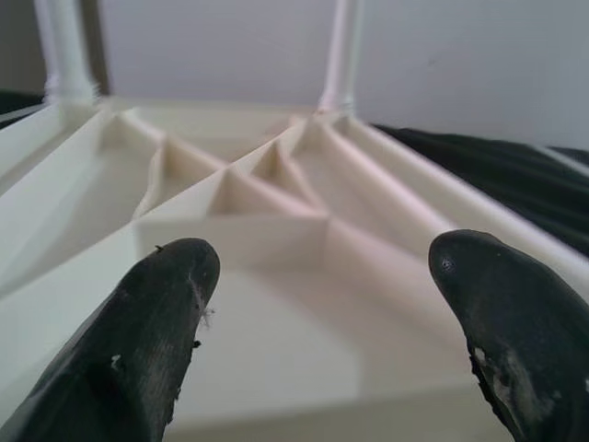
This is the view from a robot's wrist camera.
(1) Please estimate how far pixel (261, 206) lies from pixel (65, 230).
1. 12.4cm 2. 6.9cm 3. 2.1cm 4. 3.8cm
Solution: 1
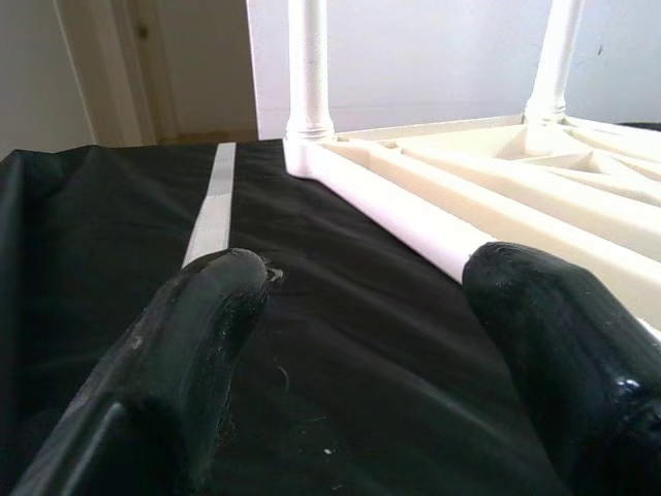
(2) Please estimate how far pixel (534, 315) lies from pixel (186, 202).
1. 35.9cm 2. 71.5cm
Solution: 1
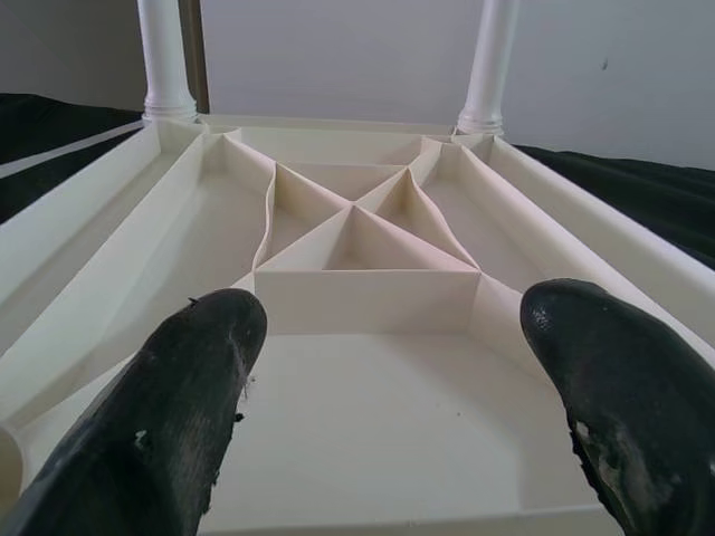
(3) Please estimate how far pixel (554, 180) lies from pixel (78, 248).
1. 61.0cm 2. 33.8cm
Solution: 2
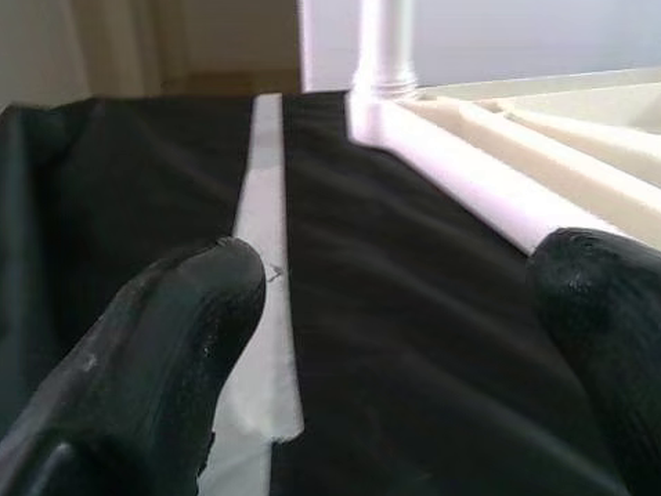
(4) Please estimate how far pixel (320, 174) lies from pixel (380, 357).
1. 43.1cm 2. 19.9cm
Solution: 2
